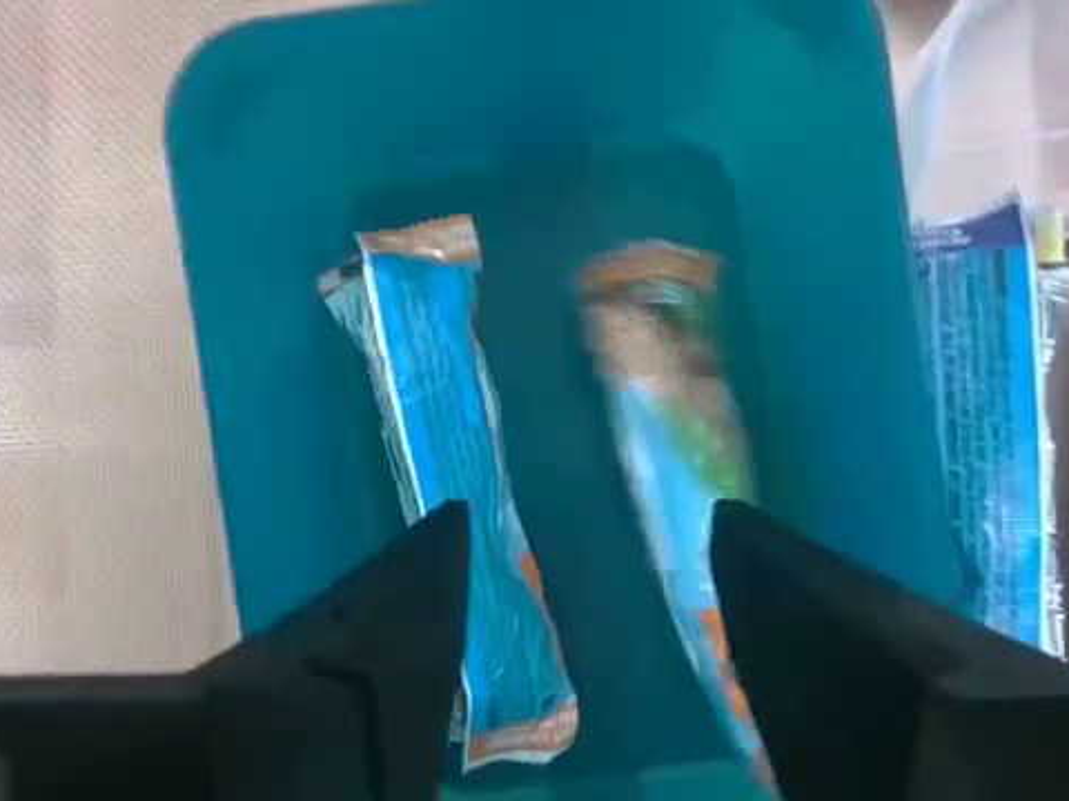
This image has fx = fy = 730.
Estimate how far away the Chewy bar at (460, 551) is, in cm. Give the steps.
Actual size ≈ 13.2 cm
Edges: (391, 232), (505, 759)
Apparent size = √((505 − 391)² + (759 − 232)²) = 539 px
Distance = focal length × actual size / apparent size = 730 × 13.2 / 539 = 17.9 cm
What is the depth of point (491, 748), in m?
0.175
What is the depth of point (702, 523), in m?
0.167
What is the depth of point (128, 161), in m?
0.203
